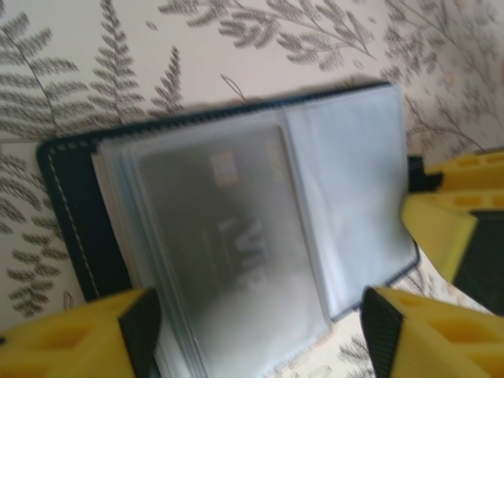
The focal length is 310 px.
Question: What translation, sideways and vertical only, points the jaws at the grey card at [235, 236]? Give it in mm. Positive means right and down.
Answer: [-8, -10]

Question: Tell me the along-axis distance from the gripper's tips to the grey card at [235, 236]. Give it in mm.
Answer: 20

